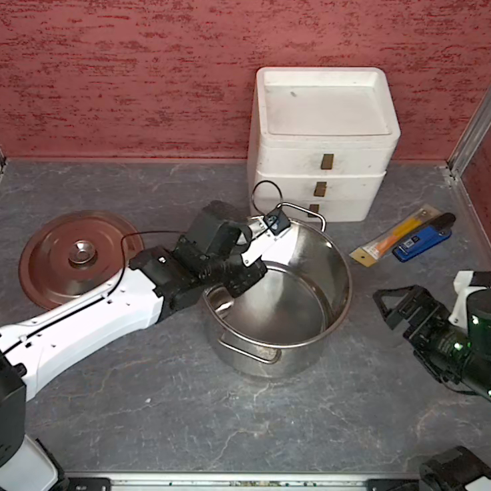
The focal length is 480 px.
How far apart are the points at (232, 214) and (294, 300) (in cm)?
39.1
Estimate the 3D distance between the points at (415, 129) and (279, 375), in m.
0.706
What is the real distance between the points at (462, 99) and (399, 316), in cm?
73.2
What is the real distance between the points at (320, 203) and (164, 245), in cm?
35.8
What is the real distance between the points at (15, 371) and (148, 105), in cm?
79.5
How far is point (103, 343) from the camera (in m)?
0.524
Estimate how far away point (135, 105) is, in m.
1.133
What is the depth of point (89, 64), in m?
1.054
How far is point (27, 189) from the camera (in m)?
1.172
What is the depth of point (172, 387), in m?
0.873
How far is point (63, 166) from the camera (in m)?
1.229
